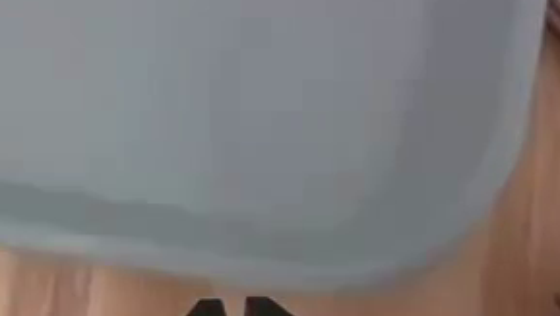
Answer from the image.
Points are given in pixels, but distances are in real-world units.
Point (x=33, y=82) lies at a distance from point (x=440, y=55) of about 14.4 cm.
Point (x=33, y=82) lies at roughly 22.1 cm from the camera.
Looking through the camera, point (x=440, y=55) is about 23.3 cm away.
Taking depth into account, point (x=535, y=113) and point (x=260, y=76) are 9.8 cm apart.
